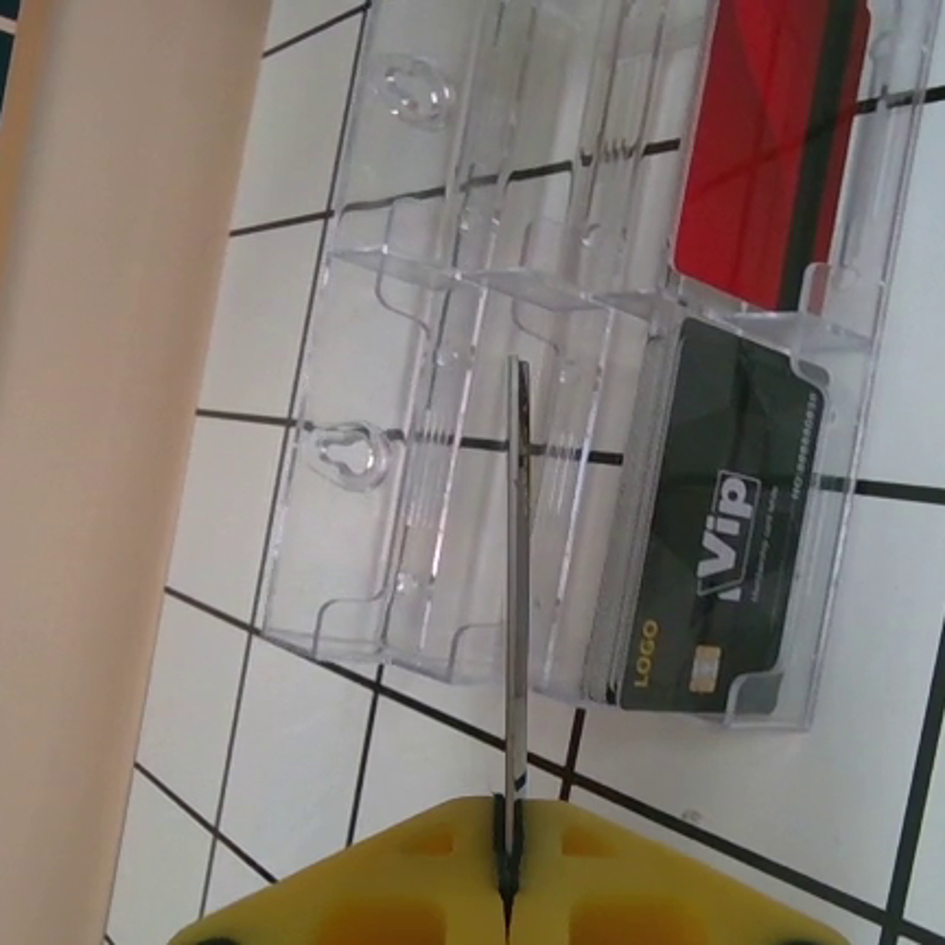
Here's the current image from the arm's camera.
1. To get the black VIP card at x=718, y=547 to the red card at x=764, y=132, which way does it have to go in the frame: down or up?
up
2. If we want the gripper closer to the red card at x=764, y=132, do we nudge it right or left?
right
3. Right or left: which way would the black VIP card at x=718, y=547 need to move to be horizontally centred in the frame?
left
